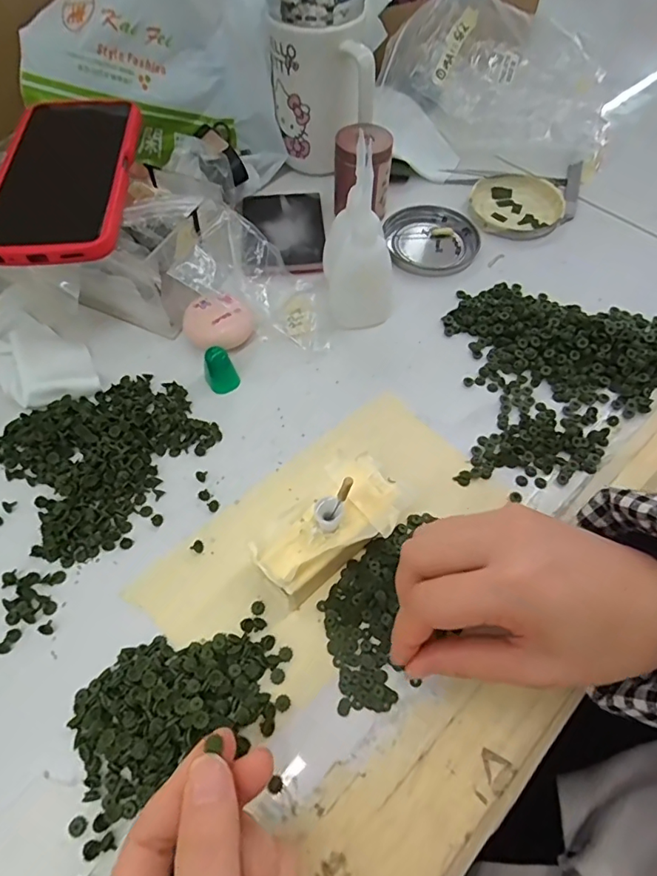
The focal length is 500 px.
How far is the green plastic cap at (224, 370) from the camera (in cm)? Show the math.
Edge pixels: (209, 347), (230, 392)
Actual span ≈ 3.3 cm
Span in the image = √((230 − 209)² + (392 − 347)²) = 50 px
Depth = focal length × actual span / span in the image = 500 × 3.3 / 50 = 33.0 cm
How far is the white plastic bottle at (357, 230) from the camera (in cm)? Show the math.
Edge pixels: (359, 131), (385, 321)
Actual span ≈ 12.7 cm
Span in the image = √((385 − 359)² + (321 − 131)²) = 192 px
Depth = focal length × actual span / span in the image = 500 × 12.7 / 192 = 33.1 cm
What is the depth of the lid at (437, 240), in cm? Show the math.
Edge pixels: (385, 239), (480, 239)
Actual span ≈ 8.0 cm
Span in the image = 480 − 385 = 95 px
Depth = focal length × actual span / span in the image = 500 × 8.0 / 95 = 42.1 cm
